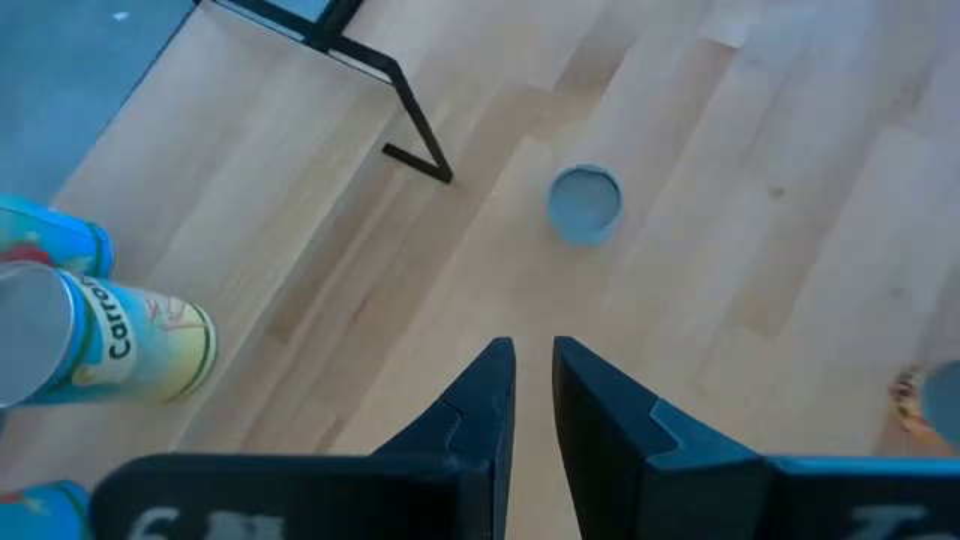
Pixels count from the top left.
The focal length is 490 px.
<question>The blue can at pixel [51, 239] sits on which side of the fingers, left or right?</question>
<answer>Hmm, left.</answer>
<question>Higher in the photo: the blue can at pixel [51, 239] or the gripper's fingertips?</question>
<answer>In the photo, the blue can at pixel [51, 239] appears higher than the gripper's fingertips.</answer>
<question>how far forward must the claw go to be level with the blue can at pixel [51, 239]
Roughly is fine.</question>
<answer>Around 19 cm to go.</answer>
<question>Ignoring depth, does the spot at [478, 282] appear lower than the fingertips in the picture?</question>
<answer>No.</answer>
